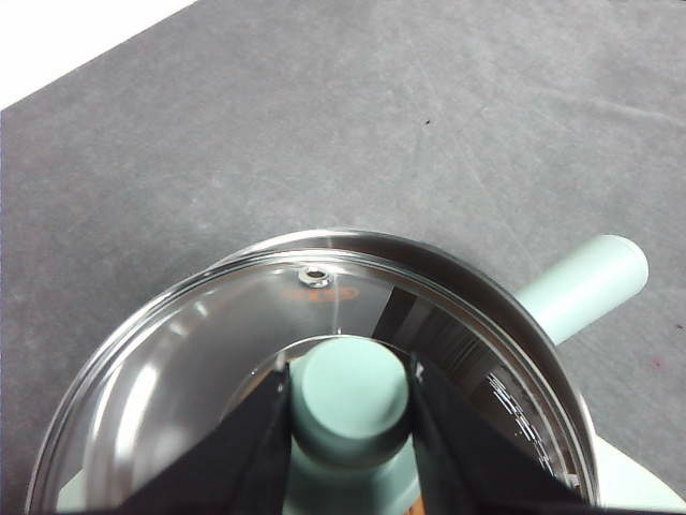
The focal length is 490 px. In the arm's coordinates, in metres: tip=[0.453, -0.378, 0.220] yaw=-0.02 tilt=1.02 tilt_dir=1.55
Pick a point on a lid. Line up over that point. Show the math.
Lid: at (182, 362)
Going straight down, the gripper lands at: (354, 375)
Offset right in the image ≈ -0.057 m
Offset up in the image ≈ 0.022 m
Image right, in the arm's axes = (cos(yaw), sin(yaw)) = (cos(-0.02), sin(-0.02)) = (1.000, -0.020)
Image up, in the arm's axes = (-sin(yaw), cos(yaw)) = (0.020, 1.000)
Move = offset right · image right + offset up · image up = -0.057 · (1.000, -0.020) + 0.022 · (0.020, 1.000) = (-0.057, 0.023) m
Goal = tip + move = (0.453, -0.378) + (-0.057, 0.023) = (0.396, -0.355) m
Distance to move = √((-0.057)² + 0.023²) = 0.061 m
Lined up to begin with (within 0.02 m)? 0.061 ≥ 0.02, so no
